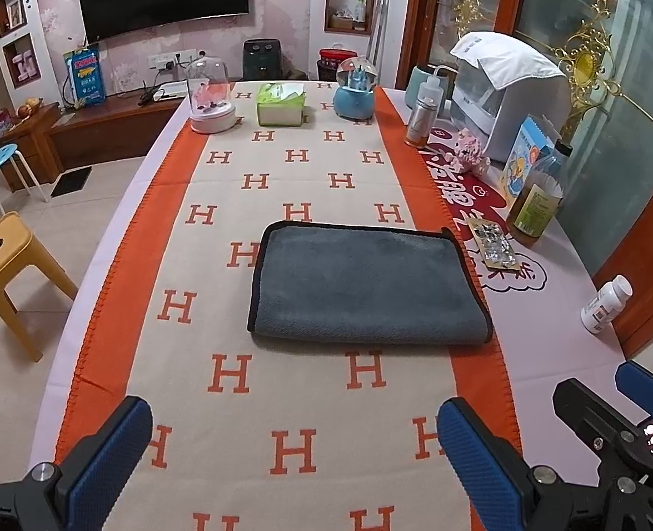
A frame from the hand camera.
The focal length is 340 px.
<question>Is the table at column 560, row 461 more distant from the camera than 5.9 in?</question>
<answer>yes</answer>
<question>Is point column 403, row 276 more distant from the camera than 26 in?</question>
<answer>no</answer>
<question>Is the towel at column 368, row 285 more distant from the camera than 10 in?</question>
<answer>yes</answer>
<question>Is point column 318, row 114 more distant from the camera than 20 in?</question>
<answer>yes</answer>
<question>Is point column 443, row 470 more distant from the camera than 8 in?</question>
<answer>yes</answer>
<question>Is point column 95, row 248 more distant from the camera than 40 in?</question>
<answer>yes</answer>
